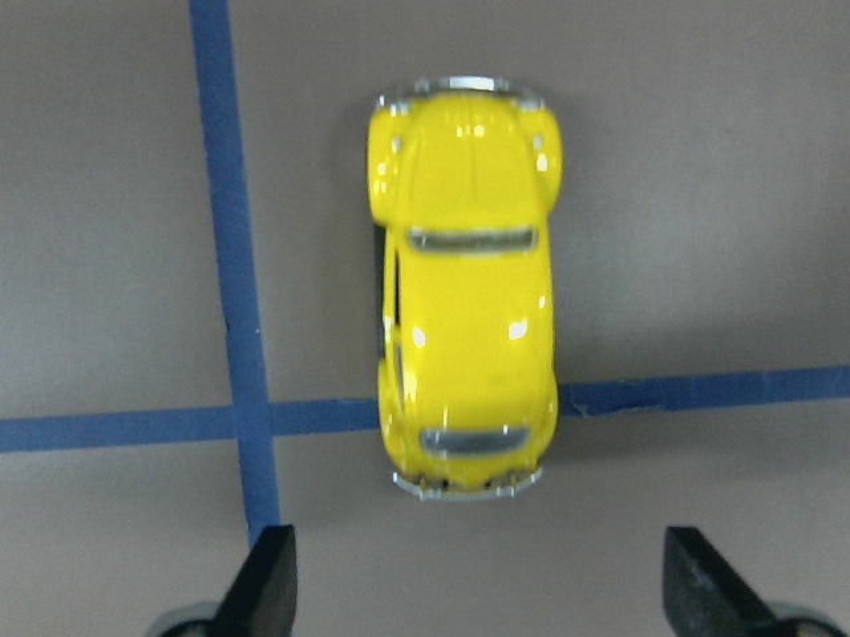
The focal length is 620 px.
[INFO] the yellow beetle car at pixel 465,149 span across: 4 centimeters
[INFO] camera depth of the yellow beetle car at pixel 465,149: 13 centimeters
